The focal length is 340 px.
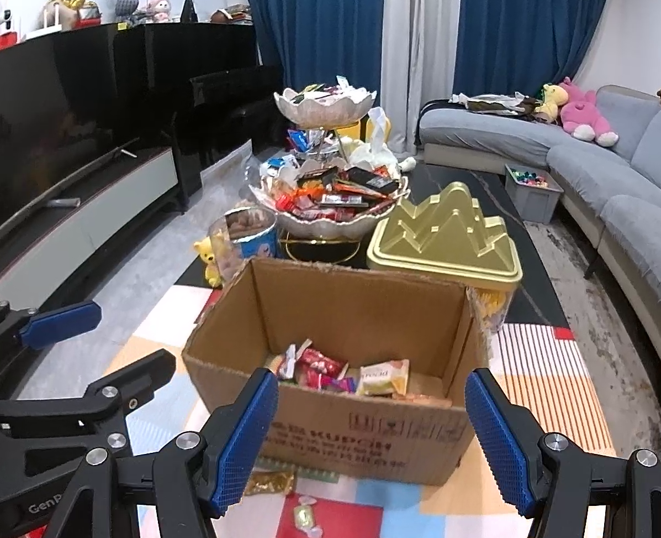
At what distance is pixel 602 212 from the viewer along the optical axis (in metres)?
0.951

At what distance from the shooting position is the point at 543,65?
1.845 m

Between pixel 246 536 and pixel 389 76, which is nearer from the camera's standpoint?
pixel 246 536

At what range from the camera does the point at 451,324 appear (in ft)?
1.076

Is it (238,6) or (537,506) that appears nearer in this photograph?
(537,506)

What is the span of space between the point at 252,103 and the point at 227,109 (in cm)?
20.1

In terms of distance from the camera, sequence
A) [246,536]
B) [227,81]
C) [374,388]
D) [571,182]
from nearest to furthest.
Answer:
1. [246,536]
2. [374,388]
3. [571,182]
4. [227,81]

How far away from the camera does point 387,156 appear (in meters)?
0.814

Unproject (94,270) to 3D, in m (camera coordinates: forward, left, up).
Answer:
(1.292, 1.089, 0.003)

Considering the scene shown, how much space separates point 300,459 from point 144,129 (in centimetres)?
188.9

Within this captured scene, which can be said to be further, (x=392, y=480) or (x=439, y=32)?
(x=439, y=32)

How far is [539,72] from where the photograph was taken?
189.1cm

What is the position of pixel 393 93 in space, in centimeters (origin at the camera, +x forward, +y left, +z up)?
(225.2, -43.1, 129.8)

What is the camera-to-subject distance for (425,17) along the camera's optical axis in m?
1.905

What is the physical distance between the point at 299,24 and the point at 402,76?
0.884 m

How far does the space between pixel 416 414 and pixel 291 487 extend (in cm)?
17.1

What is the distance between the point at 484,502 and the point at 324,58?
104.65 inches

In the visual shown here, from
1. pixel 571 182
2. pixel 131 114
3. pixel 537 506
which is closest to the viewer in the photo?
pixel 537 506

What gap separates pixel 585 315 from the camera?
0.950 m

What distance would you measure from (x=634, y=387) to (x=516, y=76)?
2.295 metres

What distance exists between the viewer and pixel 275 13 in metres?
2.057

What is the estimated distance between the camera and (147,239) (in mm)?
1553

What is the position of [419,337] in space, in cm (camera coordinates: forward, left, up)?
(34.8, -9.4, -7.2)
